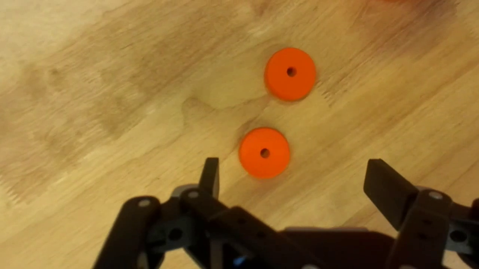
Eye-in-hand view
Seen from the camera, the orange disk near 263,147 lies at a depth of 0.19 m.
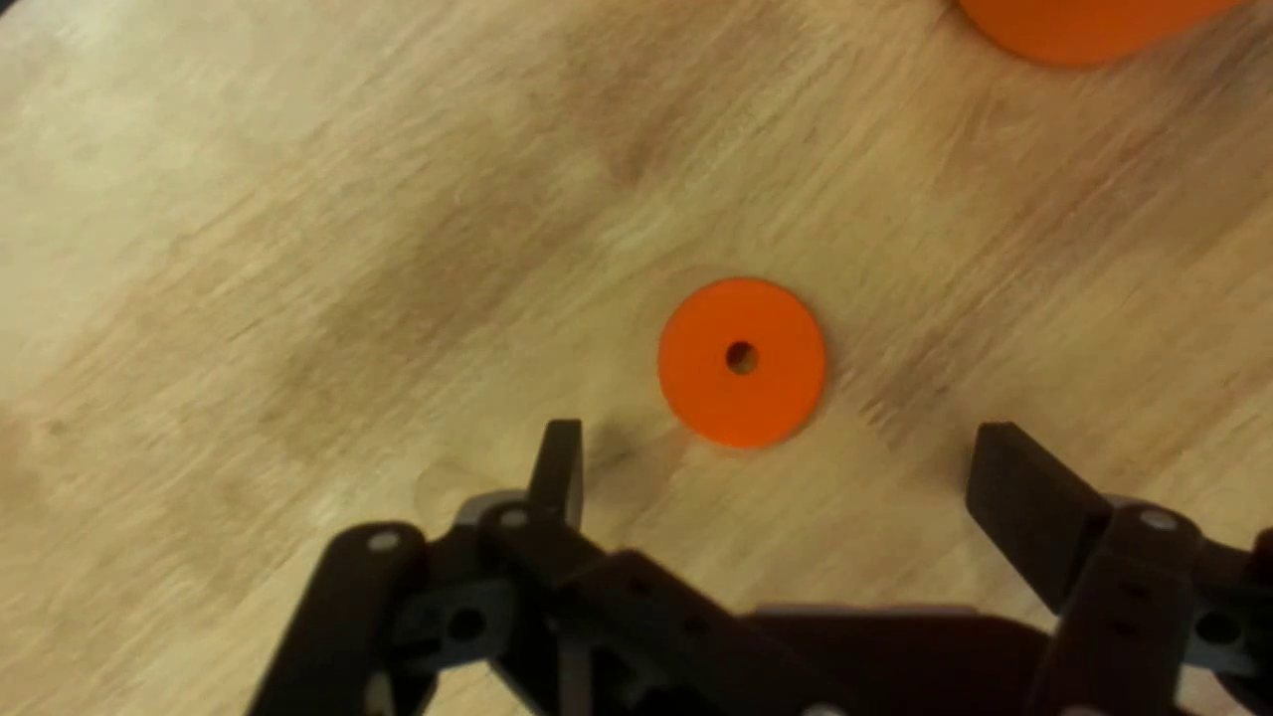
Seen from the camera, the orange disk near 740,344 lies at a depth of 0.16 m.
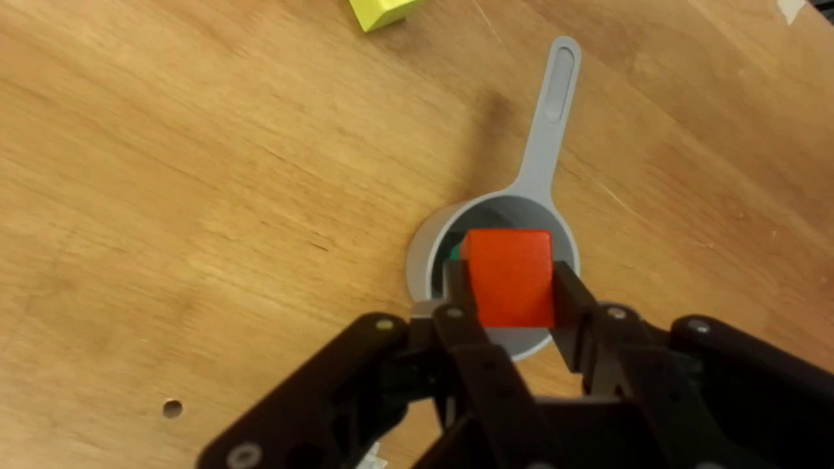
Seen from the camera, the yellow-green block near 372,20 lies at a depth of 0.25 m.
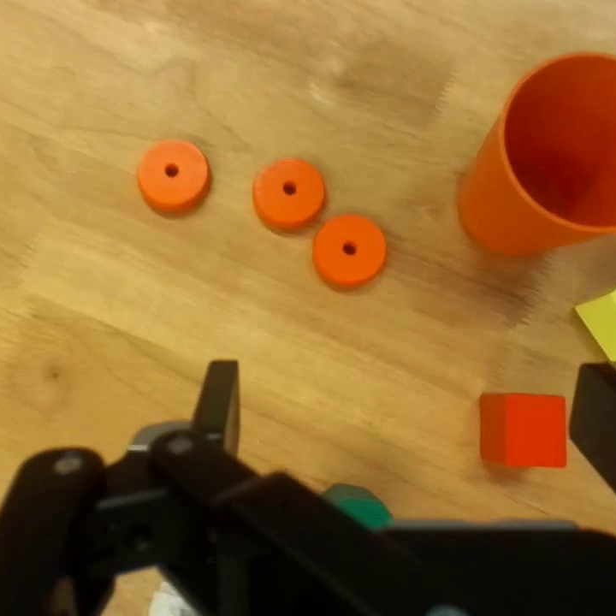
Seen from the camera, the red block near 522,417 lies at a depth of 0.28 m.
